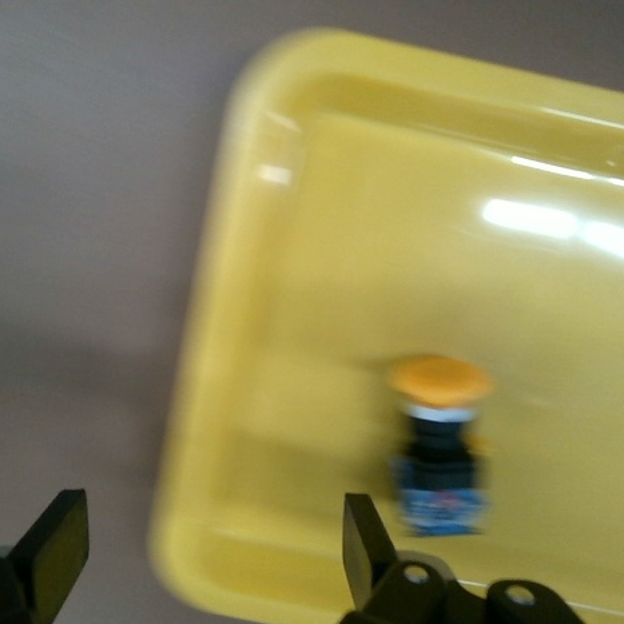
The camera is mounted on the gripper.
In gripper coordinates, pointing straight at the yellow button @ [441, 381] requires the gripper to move up.
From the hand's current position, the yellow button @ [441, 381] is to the right.
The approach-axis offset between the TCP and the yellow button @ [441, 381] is 6.6 cm.
